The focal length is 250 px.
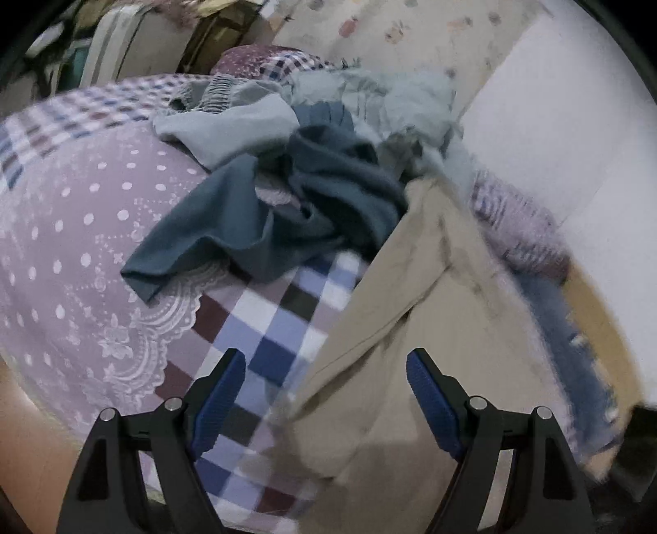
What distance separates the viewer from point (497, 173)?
1.11 meters

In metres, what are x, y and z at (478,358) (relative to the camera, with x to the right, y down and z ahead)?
(0.191, 0.091, 0.260)

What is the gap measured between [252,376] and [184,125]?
24.1 cm

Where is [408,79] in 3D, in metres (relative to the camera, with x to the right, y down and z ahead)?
(0.252, -0.607, 0.534)

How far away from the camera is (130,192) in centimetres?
15.1

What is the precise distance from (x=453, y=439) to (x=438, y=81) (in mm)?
856

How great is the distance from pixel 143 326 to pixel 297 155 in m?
0.18

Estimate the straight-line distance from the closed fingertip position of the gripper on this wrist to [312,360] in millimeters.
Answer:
37

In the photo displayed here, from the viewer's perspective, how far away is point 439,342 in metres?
0.23

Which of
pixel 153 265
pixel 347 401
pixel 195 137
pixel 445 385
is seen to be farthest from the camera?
pixel 195 137

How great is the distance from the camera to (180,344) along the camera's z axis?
133mm

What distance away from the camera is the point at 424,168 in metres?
0.49

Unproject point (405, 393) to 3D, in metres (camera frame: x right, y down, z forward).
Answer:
(0.064, 0.086, 0.179)

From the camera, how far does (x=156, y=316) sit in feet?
0.43

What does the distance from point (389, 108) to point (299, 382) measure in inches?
27.00

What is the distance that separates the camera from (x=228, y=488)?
11.6cm

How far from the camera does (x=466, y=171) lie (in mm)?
560

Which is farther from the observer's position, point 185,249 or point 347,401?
point 347,401

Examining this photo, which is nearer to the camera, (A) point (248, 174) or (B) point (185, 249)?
(B) point (185, 249)

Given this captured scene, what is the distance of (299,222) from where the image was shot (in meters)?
0.19

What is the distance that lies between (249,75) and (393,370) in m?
0.91

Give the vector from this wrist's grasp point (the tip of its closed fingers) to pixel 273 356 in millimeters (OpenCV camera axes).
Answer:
(-32, 11, 23)

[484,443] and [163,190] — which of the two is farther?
[163,190]

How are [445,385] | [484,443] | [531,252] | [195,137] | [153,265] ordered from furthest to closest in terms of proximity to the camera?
1. [531,252]
2. [195,137]
3. [153,265]
4. [445,385]
5. [484,443]

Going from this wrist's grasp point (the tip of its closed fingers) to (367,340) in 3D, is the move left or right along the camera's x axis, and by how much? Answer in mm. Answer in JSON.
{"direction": "right", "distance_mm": 32}

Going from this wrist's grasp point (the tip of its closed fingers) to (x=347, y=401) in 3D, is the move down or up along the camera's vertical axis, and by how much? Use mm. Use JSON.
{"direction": "down", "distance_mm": 47}

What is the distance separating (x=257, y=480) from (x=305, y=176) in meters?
0.23
